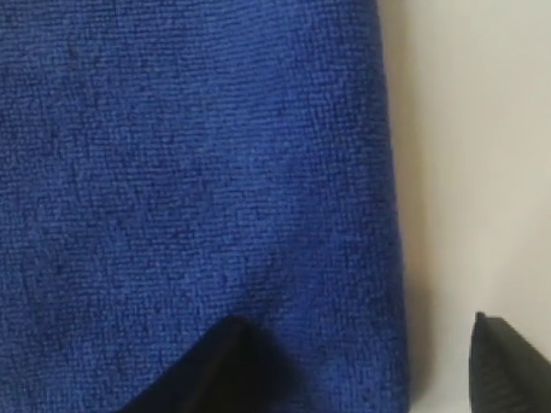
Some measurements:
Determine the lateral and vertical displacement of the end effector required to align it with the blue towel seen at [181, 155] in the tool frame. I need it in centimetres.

Left 3.6 cm; up 3.9 cm.

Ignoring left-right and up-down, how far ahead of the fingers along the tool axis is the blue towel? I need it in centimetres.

1.3 cm.

